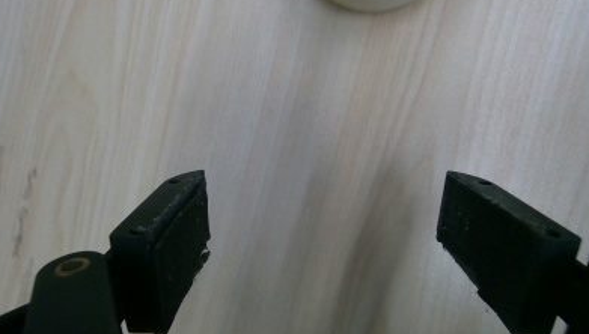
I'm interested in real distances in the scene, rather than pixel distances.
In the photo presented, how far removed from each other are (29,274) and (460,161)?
0.23 m

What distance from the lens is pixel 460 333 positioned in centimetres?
13.6

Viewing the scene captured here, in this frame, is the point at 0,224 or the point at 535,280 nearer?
the point at 535,280

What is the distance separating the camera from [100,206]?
16.9 cm

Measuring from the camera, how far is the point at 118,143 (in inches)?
6.58

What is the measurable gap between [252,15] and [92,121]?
9.9 cm

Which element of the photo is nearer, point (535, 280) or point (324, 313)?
point (535, 280)

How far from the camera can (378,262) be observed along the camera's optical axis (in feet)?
0.47

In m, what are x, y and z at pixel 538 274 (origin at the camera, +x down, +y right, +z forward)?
(0.022, 0.049, 0.064)

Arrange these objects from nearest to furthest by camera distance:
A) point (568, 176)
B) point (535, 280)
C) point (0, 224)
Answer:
point (535, 280), point (568, 176), point (0, 224)

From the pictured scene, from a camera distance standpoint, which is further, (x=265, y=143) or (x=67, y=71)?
(x=67, y=71)

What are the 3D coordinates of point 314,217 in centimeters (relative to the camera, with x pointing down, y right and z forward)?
(2.3, 0.9, 14.7)

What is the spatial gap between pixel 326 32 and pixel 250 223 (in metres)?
0.09

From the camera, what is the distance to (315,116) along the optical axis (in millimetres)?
147

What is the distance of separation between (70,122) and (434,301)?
199 mm

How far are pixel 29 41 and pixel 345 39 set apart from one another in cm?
17.1

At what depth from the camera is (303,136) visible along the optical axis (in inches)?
5.83

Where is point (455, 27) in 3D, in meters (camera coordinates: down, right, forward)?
(-0.058, 0.067, 0.136)

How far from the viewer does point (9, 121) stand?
0.593ft

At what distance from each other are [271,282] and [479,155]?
106mm

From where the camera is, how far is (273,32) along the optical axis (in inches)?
5.95

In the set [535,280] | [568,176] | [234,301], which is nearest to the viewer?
[535,280]

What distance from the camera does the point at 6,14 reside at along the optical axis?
0.18 m
